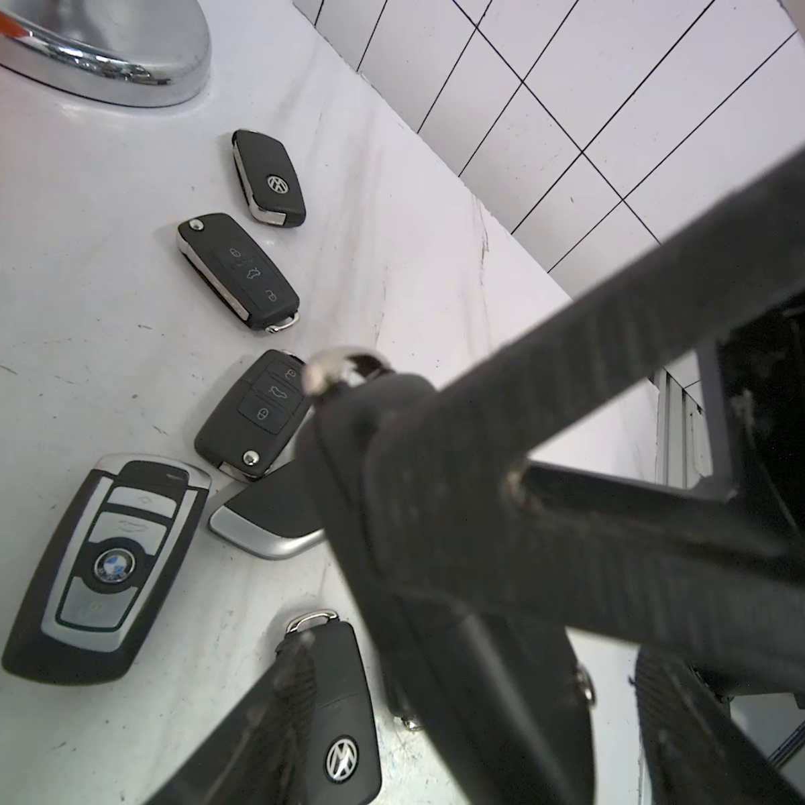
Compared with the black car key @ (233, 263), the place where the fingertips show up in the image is lower.
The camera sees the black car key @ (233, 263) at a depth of 234 mm.
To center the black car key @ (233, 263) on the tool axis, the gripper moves 122 mm left and 43 mm up.
